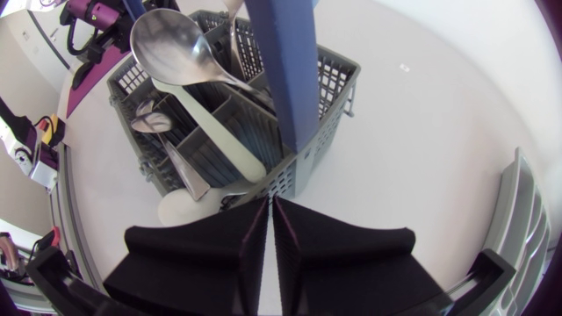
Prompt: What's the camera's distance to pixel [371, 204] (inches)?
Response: 7.5

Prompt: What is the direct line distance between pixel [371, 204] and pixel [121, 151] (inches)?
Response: 14.5

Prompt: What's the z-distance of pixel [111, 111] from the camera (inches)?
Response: 12.3

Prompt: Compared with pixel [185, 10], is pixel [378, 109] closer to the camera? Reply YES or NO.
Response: YES.

